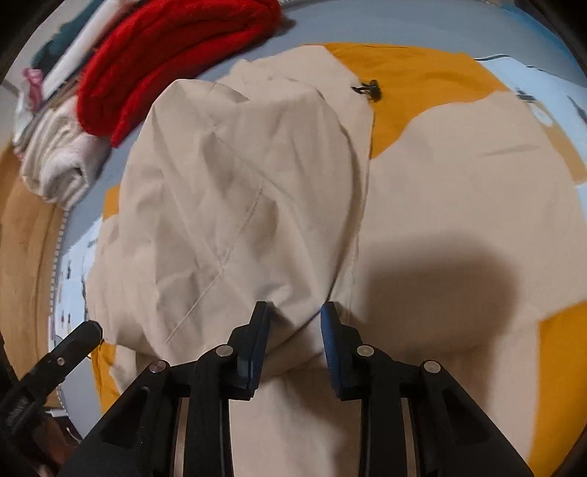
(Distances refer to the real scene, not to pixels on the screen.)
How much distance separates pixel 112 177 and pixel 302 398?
1.774ft

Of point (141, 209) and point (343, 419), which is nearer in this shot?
point (343, 419)

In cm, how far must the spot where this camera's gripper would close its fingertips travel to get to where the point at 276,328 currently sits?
2.0

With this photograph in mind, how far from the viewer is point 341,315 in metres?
0.11

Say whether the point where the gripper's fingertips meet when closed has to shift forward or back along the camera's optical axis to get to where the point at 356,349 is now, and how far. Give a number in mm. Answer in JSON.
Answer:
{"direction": "back", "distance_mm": 51}

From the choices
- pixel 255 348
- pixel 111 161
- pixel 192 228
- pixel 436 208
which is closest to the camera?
pixel 255 348

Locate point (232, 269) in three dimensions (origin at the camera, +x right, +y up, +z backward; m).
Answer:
(-0.033, -0.012, -0.119)

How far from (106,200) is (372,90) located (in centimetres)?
42.9

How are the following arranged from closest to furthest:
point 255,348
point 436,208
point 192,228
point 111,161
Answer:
point 255,348 < point 436,208 < point 192,228 < point 111,161

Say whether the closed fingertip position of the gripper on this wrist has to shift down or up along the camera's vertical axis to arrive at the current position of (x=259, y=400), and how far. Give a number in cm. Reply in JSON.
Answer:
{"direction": "down", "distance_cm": 5.3}

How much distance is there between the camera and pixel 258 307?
107 mm

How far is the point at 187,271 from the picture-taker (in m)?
0.12

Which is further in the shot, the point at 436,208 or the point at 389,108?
the point at 389,108

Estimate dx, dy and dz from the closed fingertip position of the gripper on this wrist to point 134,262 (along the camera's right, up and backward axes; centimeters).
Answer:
(-11.6, 2.7, -0.5)

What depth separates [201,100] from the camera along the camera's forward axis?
0.444 ft

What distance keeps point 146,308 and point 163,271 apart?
3.3 cm

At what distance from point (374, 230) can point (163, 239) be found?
0.13 m

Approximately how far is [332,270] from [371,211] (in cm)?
3.9

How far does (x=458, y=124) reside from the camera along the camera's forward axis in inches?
4.20

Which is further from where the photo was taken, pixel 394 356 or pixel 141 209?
pixel 141 209

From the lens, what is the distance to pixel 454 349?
8.2 cm

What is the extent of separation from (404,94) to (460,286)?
0.14 m

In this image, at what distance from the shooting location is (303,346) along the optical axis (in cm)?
11.1

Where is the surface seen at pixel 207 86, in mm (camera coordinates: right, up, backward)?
(-69, 131, -138)

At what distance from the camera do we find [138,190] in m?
0.13

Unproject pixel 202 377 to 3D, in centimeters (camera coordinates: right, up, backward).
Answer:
(-3.0, -4.2, -6.1)

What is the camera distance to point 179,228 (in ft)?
0.42
